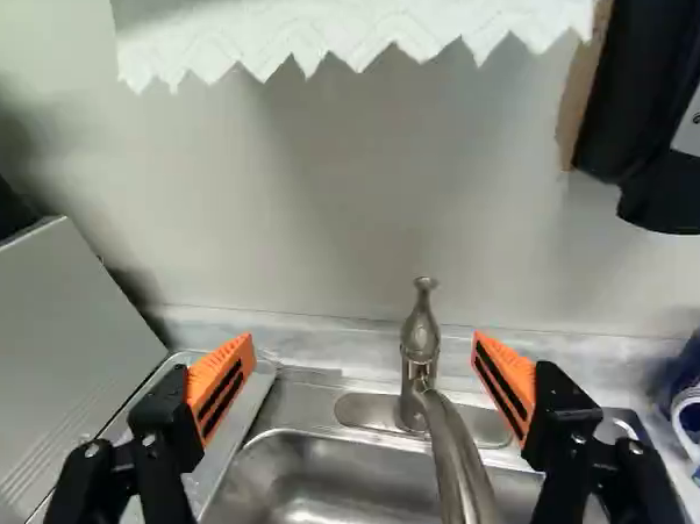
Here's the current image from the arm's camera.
**Question:** Compute the depth of the spot at 425,329 in camera coordinates. Answer in a sentence.
**Answer:** The spot at 425,329 lies at roughly 306 mm from the camera.

**Question:** Compared with the spot at 586,335, is the spot at 480,169 closer to the camera?
**Answer:** yes

**Question:** What's the range from the camera to the spot at 309,5? Answer in a sentence.
**Answer:** Seen from the camera, the spot at 309,5 lies at a depth of 107 mm.

**Question:** In this image, which is closer: the spot at 213,345 or the spot at 333,106? Answer in a sentence.
**Answer:** Comparing the spot at 213,345 and the spot at 333,106, the smaller distance from the camera belongs to the spot at 333,106.

**Question:** the depth at the spot at 569,225? Answer in a sentence.
**Answer:** The z-distance from the camera to the spot at 569,225 is 312 mm.

**Question:** Distance between the spot at 309,5 and the spot at 213,345 please
Answer in a sentence.
**Answer:** Taking depth into account, the spot at 309,5 and the spot at 213,345 are 582 mm apart.

